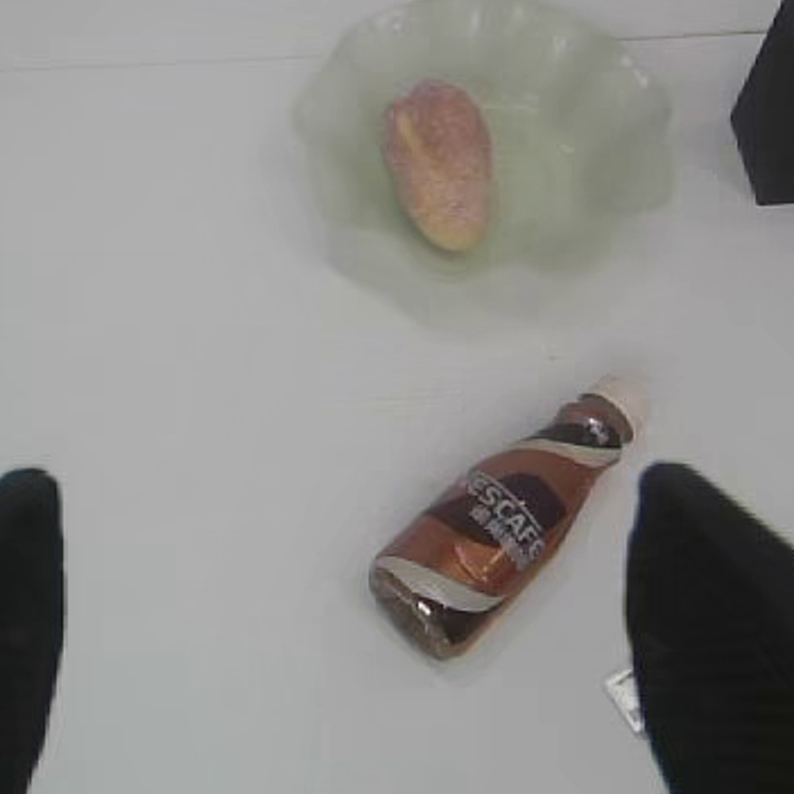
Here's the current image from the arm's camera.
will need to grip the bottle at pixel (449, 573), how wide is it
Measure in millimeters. The bottle at pixel (449, 573) has a width of 52 mm.
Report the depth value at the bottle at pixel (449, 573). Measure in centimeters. The camera is separated from the bottle at pixel (449, 573) by 49.7 cm.
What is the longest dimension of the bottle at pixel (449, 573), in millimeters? The real-world length of the bottle at pixel (449, 573) comes to approximately 168 mm.
